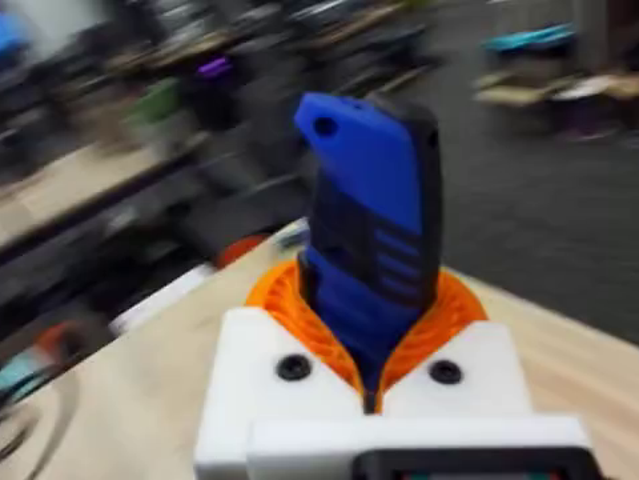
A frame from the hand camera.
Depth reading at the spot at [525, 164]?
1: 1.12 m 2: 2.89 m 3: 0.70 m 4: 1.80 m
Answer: 2
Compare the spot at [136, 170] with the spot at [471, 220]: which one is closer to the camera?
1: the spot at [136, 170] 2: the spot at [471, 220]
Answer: 1
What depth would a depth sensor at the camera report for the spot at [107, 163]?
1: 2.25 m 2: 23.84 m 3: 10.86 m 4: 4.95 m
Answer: 1
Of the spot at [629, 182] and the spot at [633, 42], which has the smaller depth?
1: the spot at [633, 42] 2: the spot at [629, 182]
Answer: 2
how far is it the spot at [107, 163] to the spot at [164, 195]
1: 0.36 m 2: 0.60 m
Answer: 1
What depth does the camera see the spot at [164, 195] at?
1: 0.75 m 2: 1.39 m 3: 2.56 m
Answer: 3
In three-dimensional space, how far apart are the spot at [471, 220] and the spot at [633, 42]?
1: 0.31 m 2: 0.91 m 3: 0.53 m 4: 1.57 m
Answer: 4
